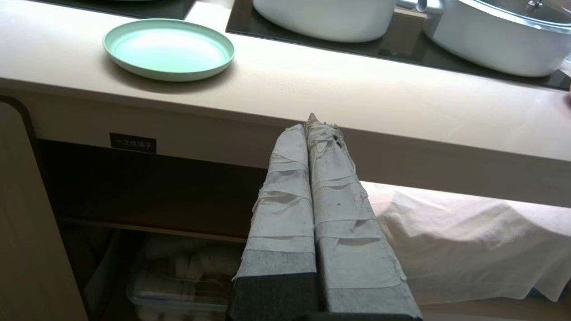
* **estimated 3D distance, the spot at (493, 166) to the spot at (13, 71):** 70 centimetres
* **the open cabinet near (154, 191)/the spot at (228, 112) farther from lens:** The open cabinet near (154, 191)
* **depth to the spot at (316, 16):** 71 centimetres
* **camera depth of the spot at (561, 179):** 59 centimetres
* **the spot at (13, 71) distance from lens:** 46 centimetres
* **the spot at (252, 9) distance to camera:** 83 centimetres
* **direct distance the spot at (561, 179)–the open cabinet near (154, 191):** 85 centimetres
